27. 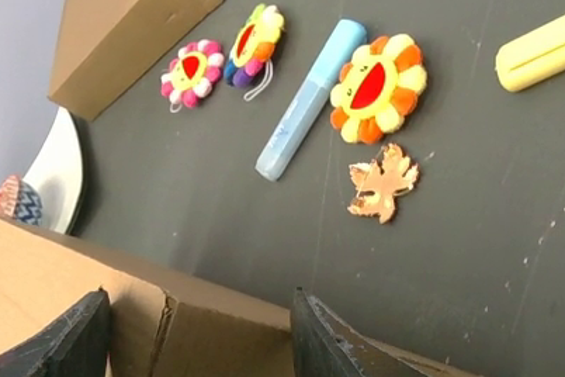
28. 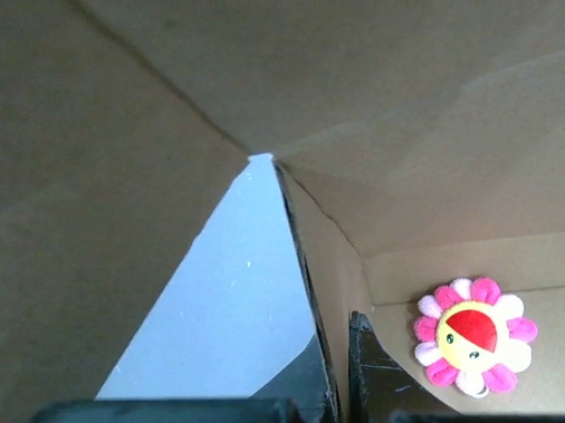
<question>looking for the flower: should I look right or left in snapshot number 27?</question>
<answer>Right.</answer>
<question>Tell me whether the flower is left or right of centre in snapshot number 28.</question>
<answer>Right.</answer>
